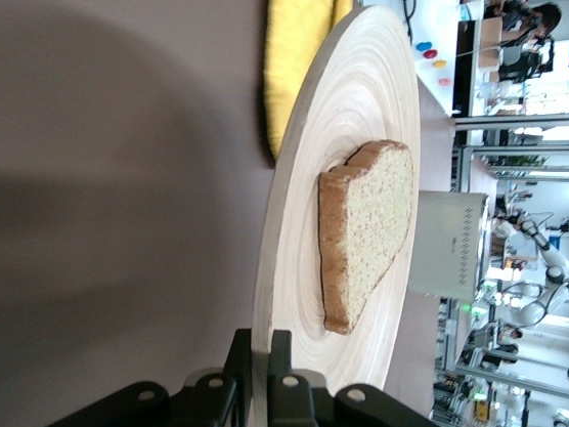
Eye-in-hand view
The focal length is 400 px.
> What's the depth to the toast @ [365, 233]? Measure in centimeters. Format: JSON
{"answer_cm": 25.0}
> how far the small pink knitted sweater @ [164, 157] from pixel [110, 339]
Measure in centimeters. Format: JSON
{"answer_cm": null}
